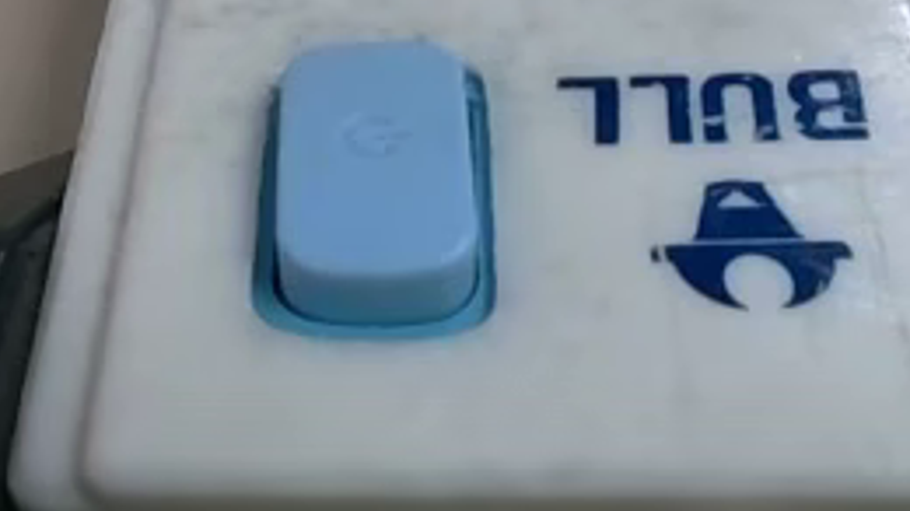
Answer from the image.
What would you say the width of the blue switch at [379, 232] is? 1.1 centimetres
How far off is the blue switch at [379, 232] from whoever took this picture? 7.1 centimetres
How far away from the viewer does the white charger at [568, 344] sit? 7.0 centimetres
